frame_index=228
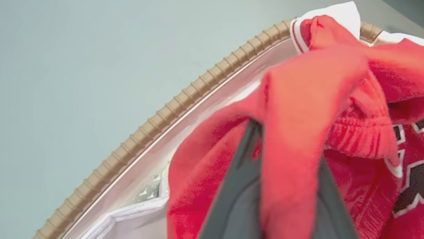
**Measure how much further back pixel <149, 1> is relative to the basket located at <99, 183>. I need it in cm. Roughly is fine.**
21 centimeters

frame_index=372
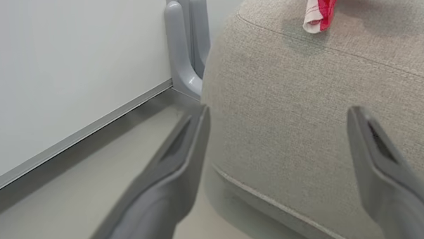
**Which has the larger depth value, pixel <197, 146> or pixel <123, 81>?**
pixel <123, 81>

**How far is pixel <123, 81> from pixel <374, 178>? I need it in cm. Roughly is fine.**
59 centimeters

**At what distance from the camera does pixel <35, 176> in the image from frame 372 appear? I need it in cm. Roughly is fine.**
63 centimeters

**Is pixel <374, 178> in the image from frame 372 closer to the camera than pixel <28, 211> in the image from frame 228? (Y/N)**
Y

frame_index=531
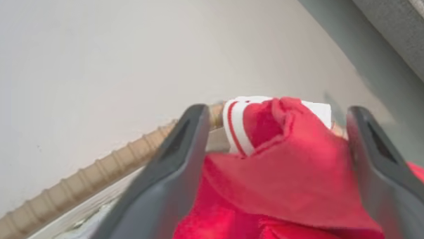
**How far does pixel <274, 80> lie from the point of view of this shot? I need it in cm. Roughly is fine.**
33 centimeters

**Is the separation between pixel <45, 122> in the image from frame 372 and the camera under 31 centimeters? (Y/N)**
N

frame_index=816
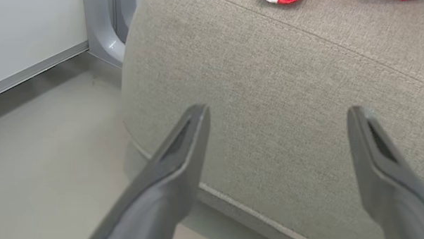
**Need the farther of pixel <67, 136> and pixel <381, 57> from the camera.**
pixel <67, 136>

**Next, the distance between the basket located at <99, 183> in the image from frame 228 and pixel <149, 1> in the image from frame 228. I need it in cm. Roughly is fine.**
27 centimeters

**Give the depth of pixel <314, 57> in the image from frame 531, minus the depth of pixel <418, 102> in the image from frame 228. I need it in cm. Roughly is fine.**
19 centimeters

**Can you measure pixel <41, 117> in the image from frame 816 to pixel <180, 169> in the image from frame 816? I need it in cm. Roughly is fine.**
58 centimeters

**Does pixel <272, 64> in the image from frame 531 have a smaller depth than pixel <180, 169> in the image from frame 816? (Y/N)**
N

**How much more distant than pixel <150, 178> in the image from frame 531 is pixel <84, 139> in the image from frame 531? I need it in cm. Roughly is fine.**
20 centimeters

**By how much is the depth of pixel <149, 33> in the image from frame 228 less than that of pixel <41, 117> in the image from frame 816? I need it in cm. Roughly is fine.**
20 centimeters

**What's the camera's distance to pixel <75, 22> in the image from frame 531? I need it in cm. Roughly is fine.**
31 centimeters

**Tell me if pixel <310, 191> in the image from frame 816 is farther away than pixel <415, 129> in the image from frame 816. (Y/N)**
Y

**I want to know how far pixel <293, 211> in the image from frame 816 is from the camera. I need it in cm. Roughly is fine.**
35 centimeters

